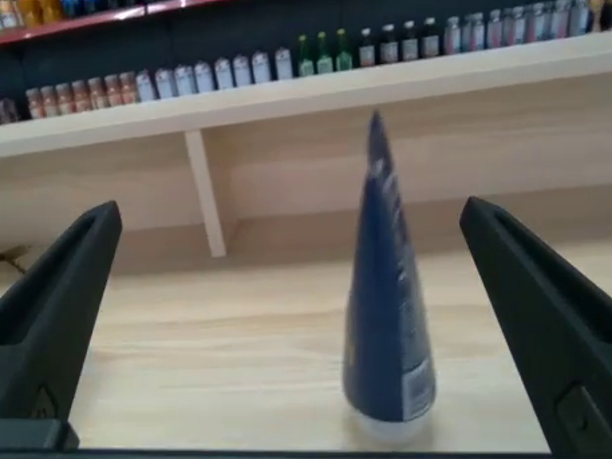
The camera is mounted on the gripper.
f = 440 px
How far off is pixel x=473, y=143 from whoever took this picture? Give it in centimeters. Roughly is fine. 53 cm
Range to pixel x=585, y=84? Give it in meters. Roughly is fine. 0.49 m
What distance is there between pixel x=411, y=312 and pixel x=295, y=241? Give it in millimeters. 296 mm
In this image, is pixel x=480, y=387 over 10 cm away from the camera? yes
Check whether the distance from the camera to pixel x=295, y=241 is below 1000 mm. yes
